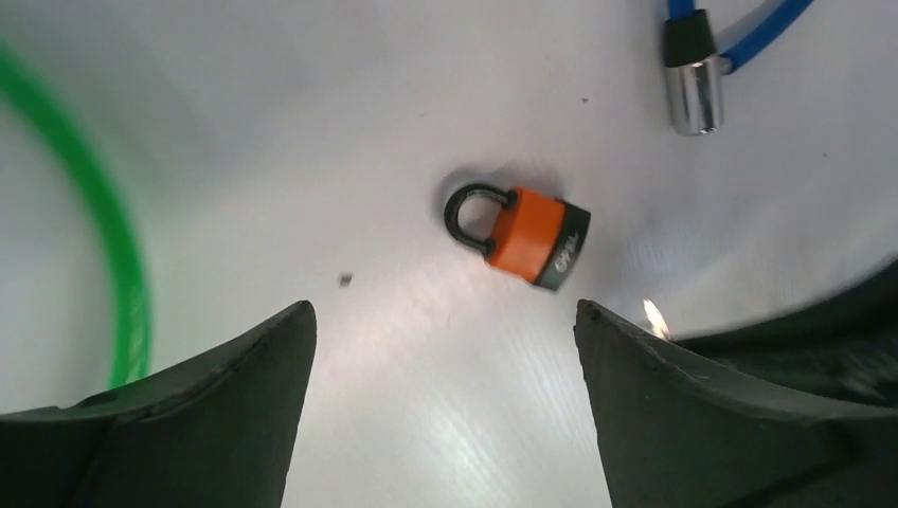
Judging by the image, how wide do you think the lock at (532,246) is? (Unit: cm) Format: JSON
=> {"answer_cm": 4}
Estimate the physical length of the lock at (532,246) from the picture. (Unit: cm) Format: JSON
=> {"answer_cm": 7}
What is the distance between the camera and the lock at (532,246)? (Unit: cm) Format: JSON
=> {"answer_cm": 22}
